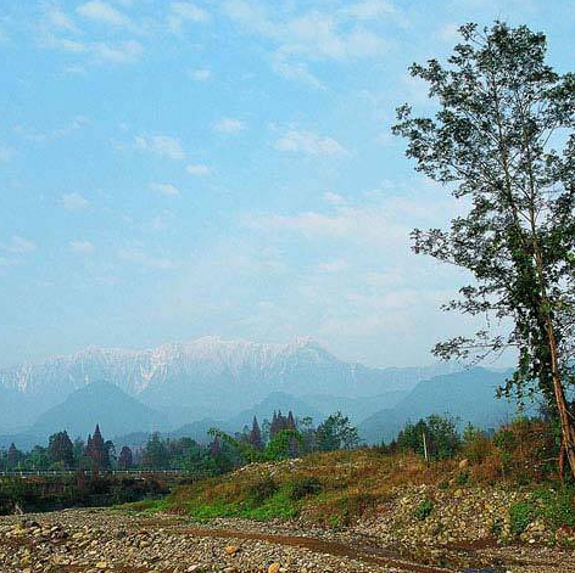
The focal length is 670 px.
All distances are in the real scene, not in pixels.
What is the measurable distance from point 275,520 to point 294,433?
2919cm

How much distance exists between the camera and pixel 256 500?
112ft

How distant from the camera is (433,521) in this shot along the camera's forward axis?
76.4ft

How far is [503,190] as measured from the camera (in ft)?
68.0

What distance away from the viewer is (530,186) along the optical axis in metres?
20.5

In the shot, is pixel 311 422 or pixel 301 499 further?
pixel 311 422

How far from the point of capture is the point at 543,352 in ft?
66.7

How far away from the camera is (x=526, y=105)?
20.8 m

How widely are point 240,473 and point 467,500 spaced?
22861 mm

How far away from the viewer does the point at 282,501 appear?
105 feet

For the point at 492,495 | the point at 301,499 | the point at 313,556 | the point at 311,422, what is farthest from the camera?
the point at 311,422

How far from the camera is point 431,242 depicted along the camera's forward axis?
69.5 feet

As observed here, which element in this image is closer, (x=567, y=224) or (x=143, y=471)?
(x=567, y=224)

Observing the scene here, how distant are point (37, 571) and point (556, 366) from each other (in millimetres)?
17226

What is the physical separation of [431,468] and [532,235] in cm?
1244

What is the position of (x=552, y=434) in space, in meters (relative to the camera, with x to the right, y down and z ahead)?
(9.47, 5.32, 23.33)

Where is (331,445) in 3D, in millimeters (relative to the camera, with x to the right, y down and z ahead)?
(5080, 18197, 74649)

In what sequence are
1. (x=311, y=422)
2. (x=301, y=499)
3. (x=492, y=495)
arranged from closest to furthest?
(x=492, y=495)
(x=301, y=499)
(x=311, y=422)

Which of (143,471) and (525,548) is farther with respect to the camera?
(143,471)

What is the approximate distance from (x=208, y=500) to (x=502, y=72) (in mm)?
27583

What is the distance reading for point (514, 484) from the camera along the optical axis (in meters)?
23.3

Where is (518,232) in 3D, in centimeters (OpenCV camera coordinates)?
(708, -162, 2038)

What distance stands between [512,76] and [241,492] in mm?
25286
